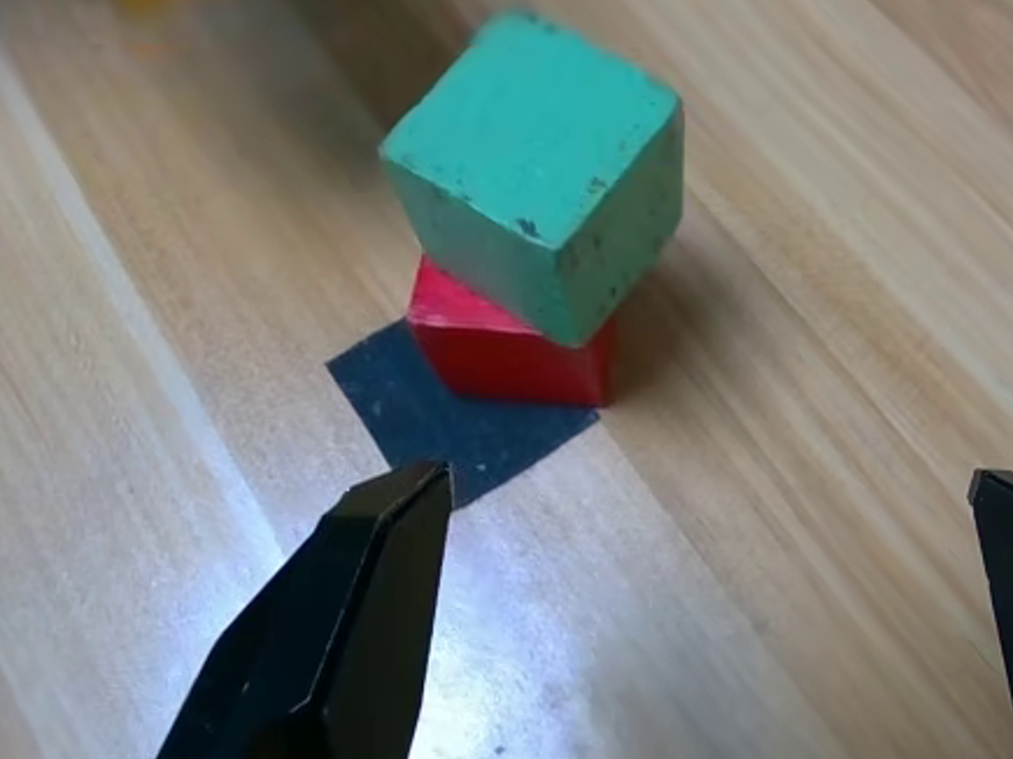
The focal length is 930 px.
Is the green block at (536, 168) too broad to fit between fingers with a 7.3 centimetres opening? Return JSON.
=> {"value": false}
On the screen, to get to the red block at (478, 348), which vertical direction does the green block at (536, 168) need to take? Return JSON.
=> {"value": "down"}
